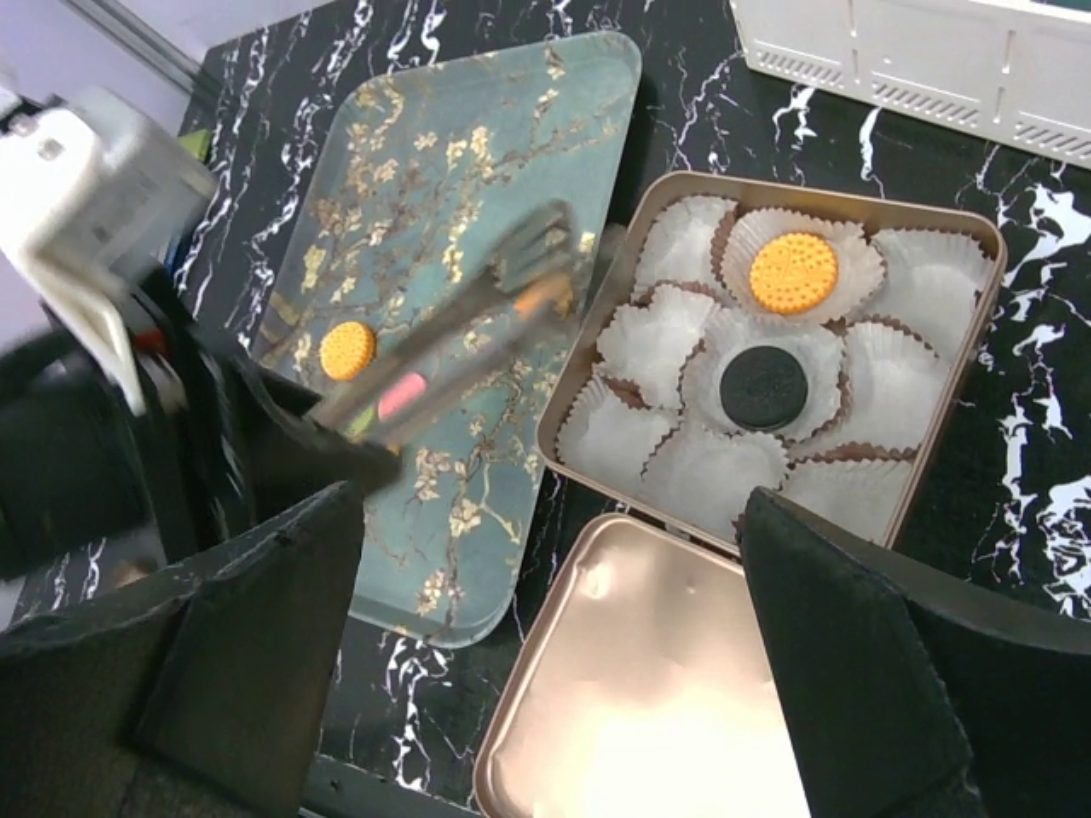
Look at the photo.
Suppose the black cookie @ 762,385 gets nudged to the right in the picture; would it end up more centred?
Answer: No
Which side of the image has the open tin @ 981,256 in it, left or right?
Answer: Right
